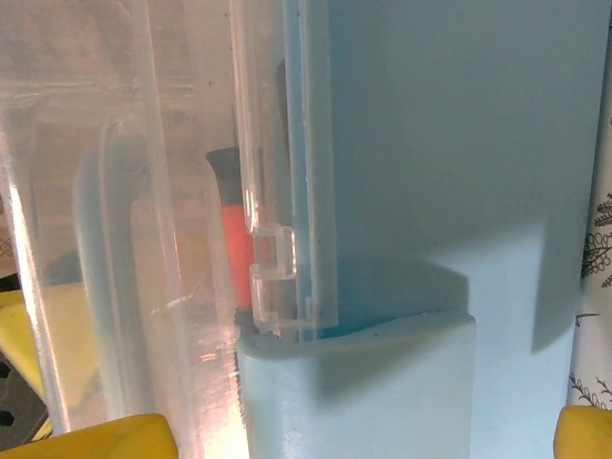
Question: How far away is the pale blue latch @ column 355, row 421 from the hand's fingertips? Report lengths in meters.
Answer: About 0.014 meters from the pale blue latch @ column 355, row 421.

